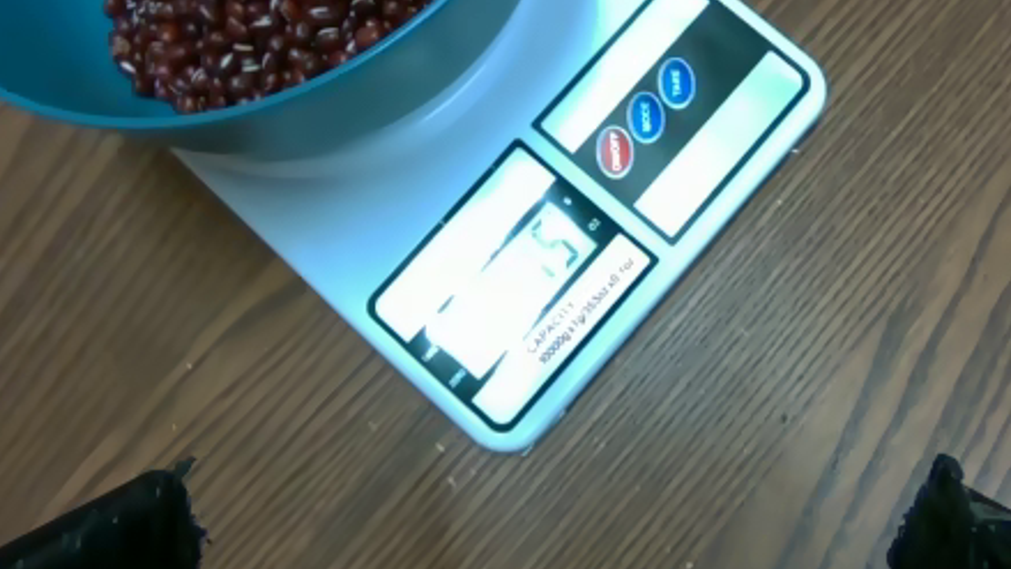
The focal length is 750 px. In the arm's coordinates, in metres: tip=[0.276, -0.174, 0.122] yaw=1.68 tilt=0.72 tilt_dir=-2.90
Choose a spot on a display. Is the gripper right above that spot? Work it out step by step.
Display: pixel (512, 284)
Going straight down, the gripper lands at: (608, 478)
Gap right in the image: about -0.027 m
Gap up in the image: about 0.055 m
Image right, in the arm's axes = (cos(yaw), sin(yaw)) = (cos(1.68), sin(1.68)) = (-0.109, 0.994)
Image up, in the arm's axes = (-sin(yaw), cos(yaw)) = (-0.994, -0.109)
Move = gap right * image right + gap up * image up = -0.027 * (-0.109, 0.994) + 0.055 * (-0.994, -0.109) = (-0.052, -0.033) m
Goal = tip + move = (0.276, -0.174) + (-0.052, -0.033) = (0.224, -0.207) m
Distance to move = sqrt((-0.052)^2 + (-0.033)^2) = 0.062 m
Lined up (within 0.02 m)? 0.062 >= 0.02, so no
